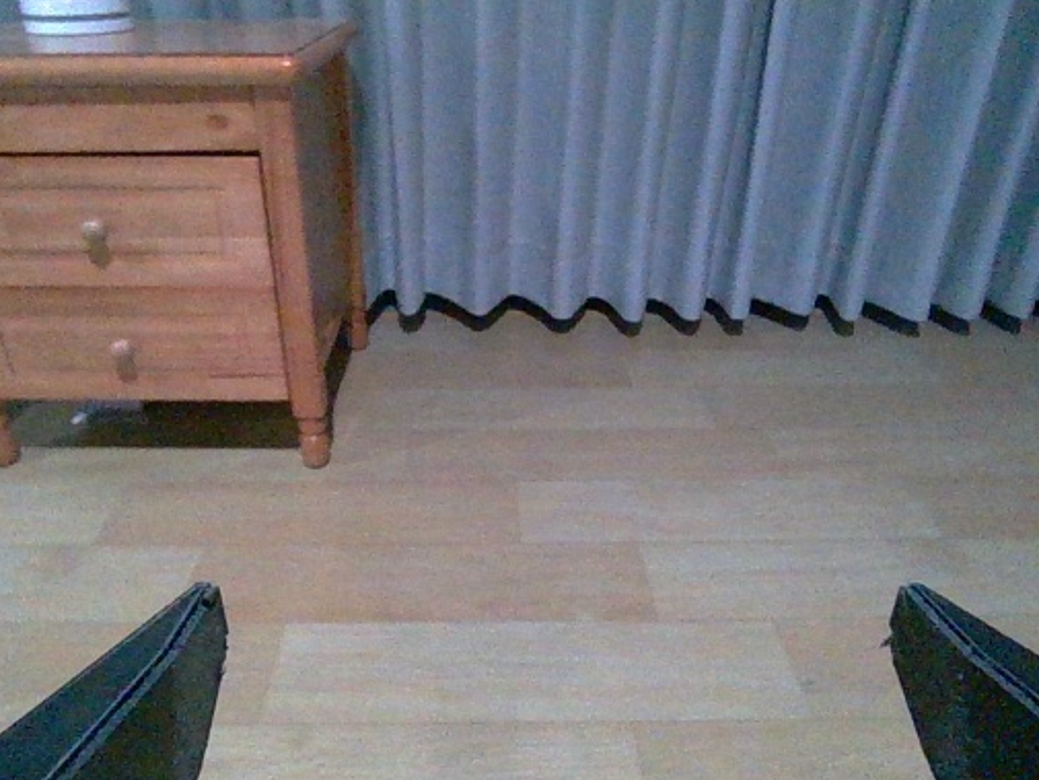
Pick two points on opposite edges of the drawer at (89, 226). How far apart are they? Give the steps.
Actual span ≈ 13.8 cm
Edges: (89, 157), (89, 285)
Span in pixels = 285 - 157 = 128 px
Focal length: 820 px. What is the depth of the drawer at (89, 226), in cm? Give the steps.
Distance from the camera = focal length * actual span / span in pixels = 820 * 13.8 / 128 = 88.4 cm
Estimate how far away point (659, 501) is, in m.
1.04
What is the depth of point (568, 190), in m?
1.25
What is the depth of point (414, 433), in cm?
117.7
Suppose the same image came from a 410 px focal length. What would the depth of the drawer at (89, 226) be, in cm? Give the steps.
Distance from the camera = focal length * actual span / span in pixels = 410 * 13.8 / 128 = 44.2 cm
